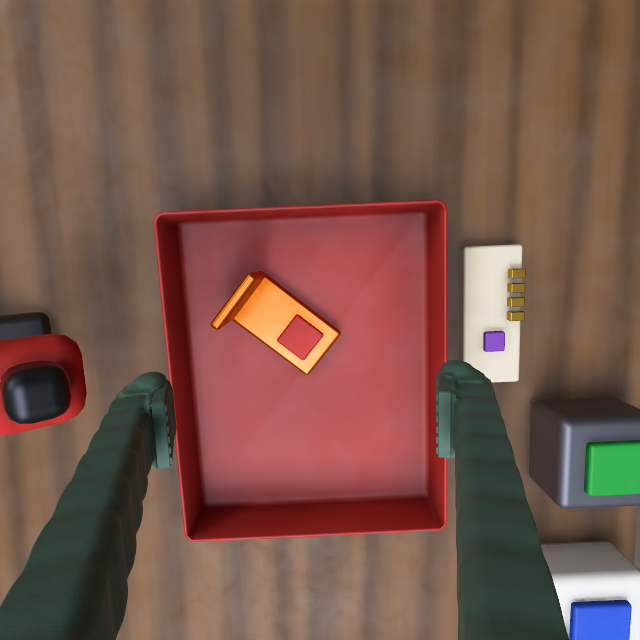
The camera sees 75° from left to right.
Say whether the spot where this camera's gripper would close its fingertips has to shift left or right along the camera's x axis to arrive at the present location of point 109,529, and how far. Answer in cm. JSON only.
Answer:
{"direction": "left", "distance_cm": 4.5}

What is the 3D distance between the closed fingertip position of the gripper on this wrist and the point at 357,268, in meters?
0.163

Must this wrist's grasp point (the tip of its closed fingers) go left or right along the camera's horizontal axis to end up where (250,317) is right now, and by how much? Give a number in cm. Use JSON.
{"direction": "left", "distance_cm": 5.2}

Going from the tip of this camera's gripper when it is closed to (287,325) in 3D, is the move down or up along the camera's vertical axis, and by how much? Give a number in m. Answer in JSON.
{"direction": "up", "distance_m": 0.040}

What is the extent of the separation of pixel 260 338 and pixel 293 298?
0.149 ft

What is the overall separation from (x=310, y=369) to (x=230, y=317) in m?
0.089

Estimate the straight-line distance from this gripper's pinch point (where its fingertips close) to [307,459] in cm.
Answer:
17.7

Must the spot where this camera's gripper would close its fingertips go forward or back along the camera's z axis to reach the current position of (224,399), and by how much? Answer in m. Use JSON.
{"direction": "forward", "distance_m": 0.146}

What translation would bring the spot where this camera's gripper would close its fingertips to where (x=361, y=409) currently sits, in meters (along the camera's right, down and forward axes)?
(0.046, 0.037, 0.149)

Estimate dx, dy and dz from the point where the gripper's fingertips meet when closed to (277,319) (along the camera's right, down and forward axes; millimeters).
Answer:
(-29, -45, 127)

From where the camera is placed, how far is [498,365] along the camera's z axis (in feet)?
1.184

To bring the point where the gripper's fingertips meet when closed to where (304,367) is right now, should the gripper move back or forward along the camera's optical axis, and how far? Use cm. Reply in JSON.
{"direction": "forward", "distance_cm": 13.3}

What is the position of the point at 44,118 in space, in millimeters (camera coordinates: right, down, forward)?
(-229, -168, 343)

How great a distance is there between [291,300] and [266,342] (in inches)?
1.69

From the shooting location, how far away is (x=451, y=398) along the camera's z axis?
0.186 metres

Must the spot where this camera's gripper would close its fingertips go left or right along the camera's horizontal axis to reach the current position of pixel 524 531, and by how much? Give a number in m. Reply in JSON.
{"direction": "right", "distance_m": 0.055}

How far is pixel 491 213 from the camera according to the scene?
35.7 cm

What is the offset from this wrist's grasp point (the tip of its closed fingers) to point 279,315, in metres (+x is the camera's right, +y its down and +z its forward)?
(-0.027, -0.049, 0.127)

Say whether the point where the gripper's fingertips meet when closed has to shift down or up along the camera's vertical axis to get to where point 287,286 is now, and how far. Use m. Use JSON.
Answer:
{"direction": "up", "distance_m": 0.074}

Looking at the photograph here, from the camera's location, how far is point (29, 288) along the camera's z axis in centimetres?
36.3
